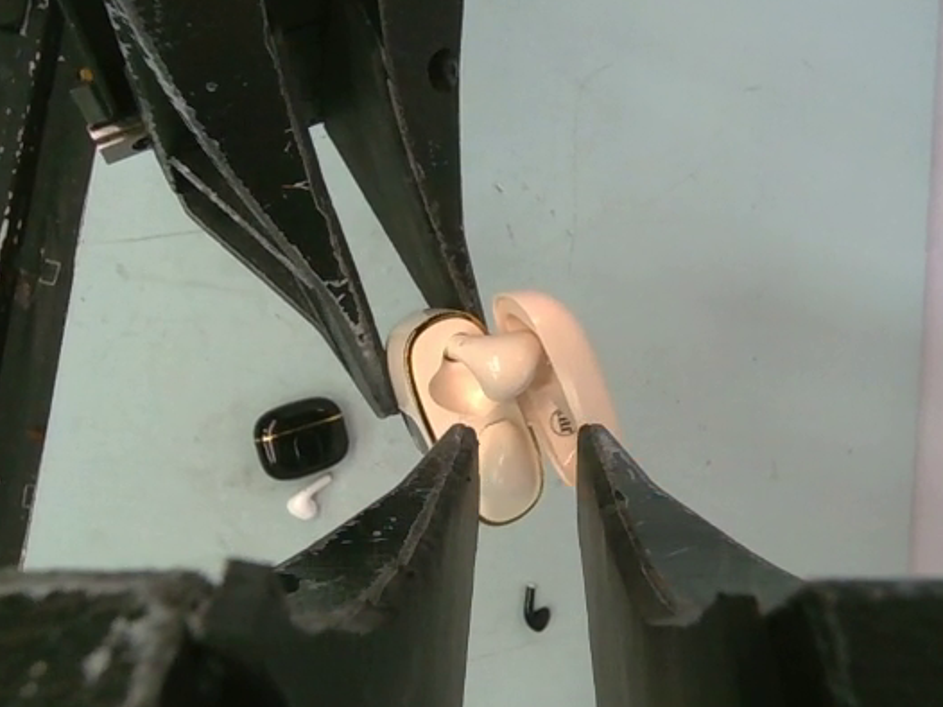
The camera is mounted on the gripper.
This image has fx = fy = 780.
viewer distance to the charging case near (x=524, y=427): 7 inches.
